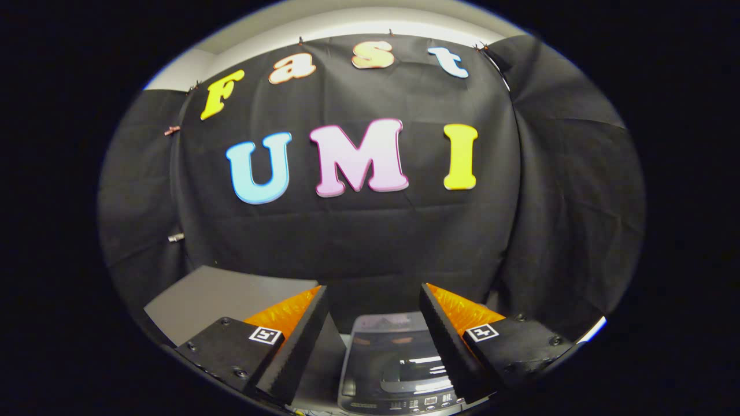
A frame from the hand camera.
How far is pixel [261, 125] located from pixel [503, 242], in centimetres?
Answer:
roughly 123.5 centimetres
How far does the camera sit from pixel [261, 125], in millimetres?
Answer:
roughly 603 millimetres
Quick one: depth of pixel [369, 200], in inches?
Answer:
roughly 26.6 inches
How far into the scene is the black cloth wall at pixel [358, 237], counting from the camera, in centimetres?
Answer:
roughly 70.5 centimetres
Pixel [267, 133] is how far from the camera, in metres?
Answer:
roughly 0.613 metres
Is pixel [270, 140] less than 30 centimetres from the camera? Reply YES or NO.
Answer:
NO
